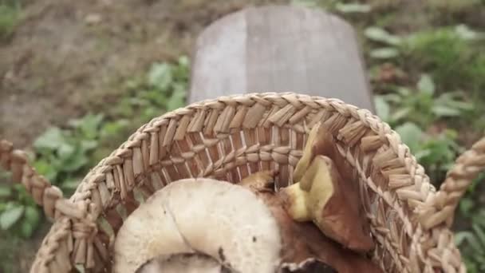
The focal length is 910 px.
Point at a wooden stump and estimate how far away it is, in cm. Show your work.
Position in the image: (280, 56)
Opposite edges: (194, 53), (361, 59)
Size in the image = sqrt((361 - 194)**2 + (59 - 53)**2) = 167 px
Physical size ~ 19.3 cm
Distance = focal length * physical size / size in the image = 910 * 19.3 / 167 = 105.2 cm
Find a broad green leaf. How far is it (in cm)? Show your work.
Position in the image: (381, 36)
Opposite edges: (364, 30), (400, 42)
Size in the image = sqrt((400 - 364)**2 + (42 - 30)**2) = 38 px
Physical size ~ 5.9 cm
Distance = focal length * physical size / size in the image = 910 * 5.9 / 38 = 141.3 cm
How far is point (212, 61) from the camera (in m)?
1.063
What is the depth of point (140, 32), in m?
1.488
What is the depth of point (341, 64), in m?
1.030
